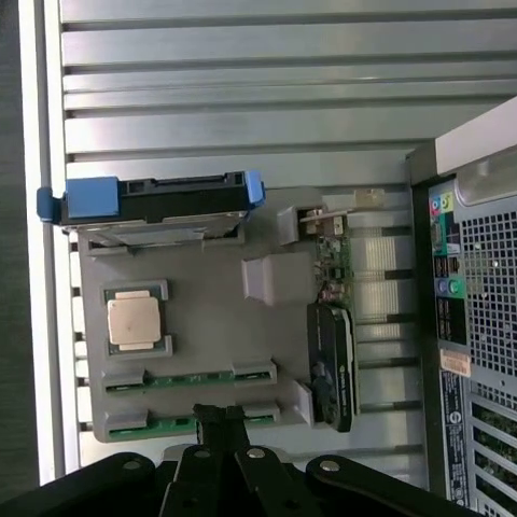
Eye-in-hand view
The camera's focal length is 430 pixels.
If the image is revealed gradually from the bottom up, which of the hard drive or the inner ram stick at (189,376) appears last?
The hard drive.
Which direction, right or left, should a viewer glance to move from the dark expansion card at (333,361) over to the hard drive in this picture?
Left.
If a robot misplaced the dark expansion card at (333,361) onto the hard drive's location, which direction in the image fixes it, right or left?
Right.
